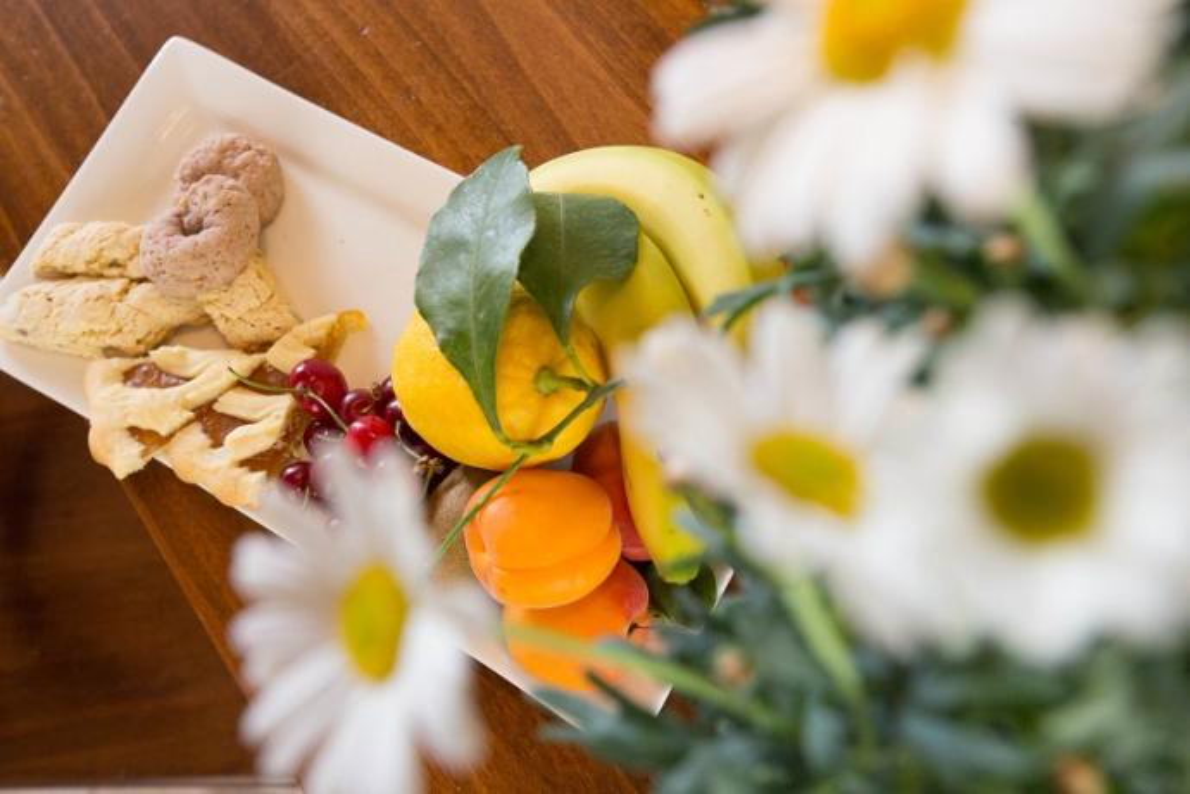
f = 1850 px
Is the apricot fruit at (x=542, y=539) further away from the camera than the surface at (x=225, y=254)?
No
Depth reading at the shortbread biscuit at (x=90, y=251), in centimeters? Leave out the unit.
76.0
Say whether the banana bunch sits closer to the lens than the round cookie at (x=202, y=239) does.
Yes
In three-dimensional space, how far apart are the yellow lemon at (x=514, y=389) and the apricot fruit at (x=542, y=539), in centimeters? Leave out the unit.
5.3
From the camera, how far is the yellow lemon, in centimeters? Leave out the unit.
62.8
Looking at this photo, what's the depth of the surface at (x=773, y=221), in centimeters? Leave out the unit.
38.6
